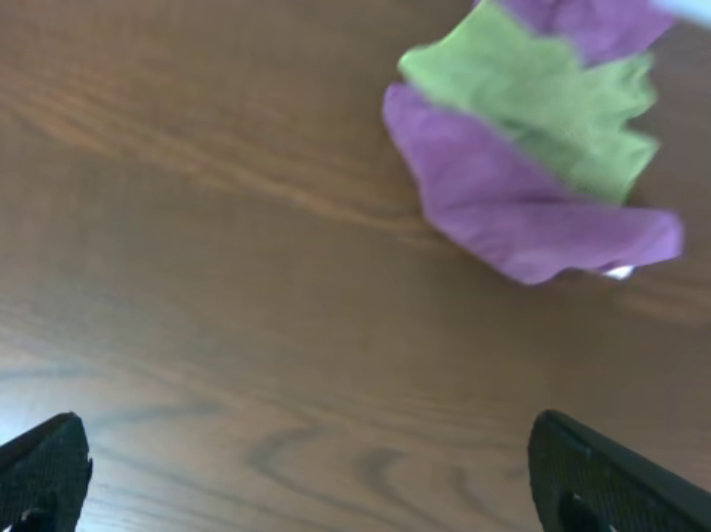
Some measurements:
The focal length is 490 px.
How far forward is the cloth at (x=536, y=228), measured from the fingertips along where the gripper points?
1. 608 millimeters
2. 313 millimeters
2

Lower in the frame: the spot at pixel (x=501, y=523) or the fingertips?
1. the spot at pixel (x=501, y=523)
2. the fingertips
1

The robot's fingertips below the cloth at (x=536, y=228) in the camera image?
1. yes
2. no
1

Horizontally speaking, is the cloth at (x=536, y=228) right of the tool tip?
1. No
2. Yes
2

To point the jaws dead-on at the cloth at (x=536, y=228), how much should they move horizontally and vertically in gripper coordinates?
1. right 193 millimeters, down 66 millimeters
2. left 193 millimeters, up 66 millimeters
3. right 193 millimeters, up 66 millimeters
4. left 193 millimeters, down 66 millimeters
1

